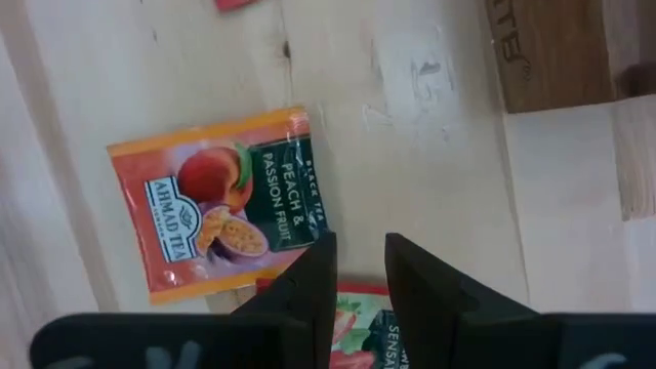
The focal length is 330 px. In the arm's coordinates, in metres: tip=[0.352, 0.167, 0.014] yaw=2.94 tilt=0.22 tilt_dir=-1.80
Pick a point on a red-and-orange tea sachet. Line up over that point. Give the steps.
Red-and-orange tea sachet: pixel (219, 186)
Where the gripper would land: (354, 223)
Offset right in the image: about -0.053 m
Offset up in the image: about 0.016 m
Image right, in the arm's axes = (cos(yaw), sin(yaw)) = (cos(2.94), sin(2.94)) = (-0.980, 0.200)
Image up, in the arm's axes = (-sin(yaw), cos(yaw)) = (-0.200, -0.980)
Move = offset right * image right + offset up * image up = -0.053 * (-0.980, 0.200) + 0.016 * (-0.200, -0.980) = (0.049, -0.026) m
Target = tip + move = (0.352, 0.167) + (0.049, -0.026) = (0.401, 0.141) m
Distance to move = sqrt(0.049^2 + (-0.026)^2) = 0.055 m
Lined up already (within 0.02 m)? 0.055 >= 0.02, so no
